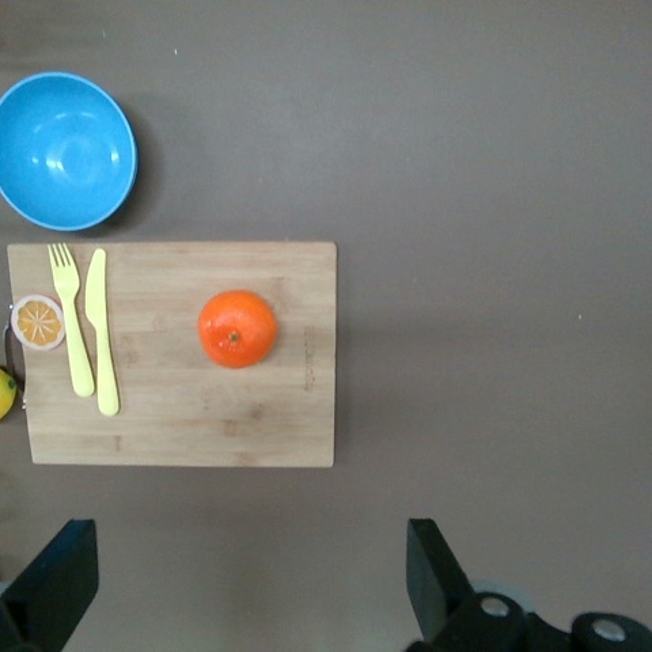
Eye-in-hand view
How far forward of the tool tip is the orange at pixel (238, 329), along the tool axis?
Answer:
32.4 cm
The orange at pixel (238, 329), left of the hand or right of it?
Answer:
Left
How should the TCP move vertically in its camera image, up or down, to point straight at the orange at pixel (238, 329)?
Answer:
Up
